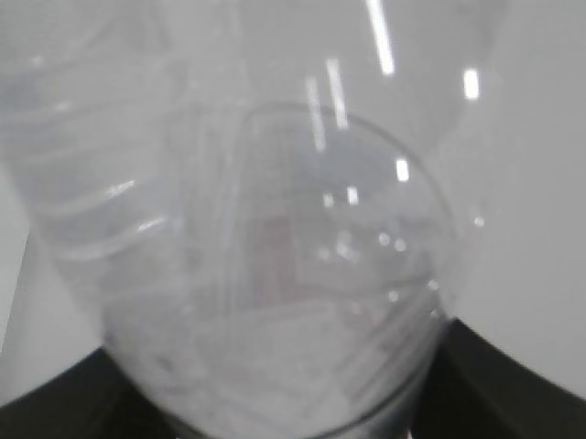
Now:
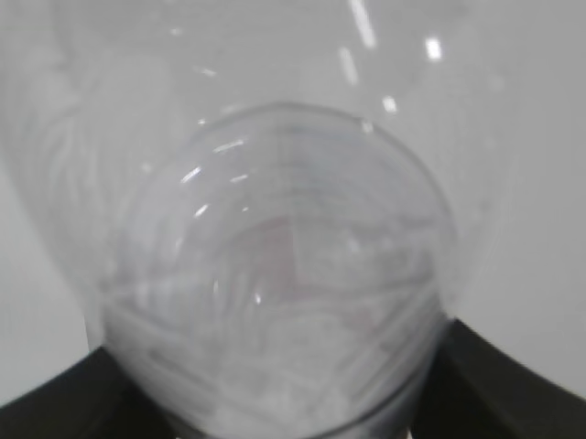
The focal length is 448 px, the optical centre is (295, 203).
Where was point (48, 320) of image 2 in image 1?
out of view
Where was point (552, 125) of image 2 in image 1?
[544, 236]
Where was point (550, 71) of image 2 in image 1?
[559, 188]
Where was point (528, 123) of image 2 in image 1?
[524, 225]
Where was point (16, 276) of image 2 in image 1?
out of view
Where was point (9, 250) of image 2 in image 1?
out of view
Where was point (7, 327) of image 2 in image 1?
out of view
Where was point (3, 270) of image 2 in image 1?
out of view
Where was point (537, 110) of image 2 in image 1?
[535, 217]
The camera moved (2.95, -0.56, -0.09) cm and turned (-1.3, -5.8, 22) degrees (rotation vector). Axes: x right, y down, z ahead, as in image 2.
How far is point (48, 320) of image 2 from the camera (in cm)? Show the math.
Match in image 1: out of view, so can't triangulate
Estimated depth ≈ 40.8 cm
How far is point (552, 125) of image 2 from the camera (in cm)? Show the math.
Match in image 1: (544, 236)
Lens distortion: small
Corrected for the turn = (544, 236) rotated by (1.3, 5.8, -22) degrees = (598, 117)
Shift in x = 598 − 552 = 46 px
Pixels from centre = 598 − 295 = 303 px
Depth = (focal length × move right − pixels from centre × move ahead) ÷ shift = (448 × 2.95 − 303 × (-0.09)) ÷ 46 = (1321.6 − (-27.27)) ÷ 46 = 1348.87 ÷ 46 = 29.3 cm
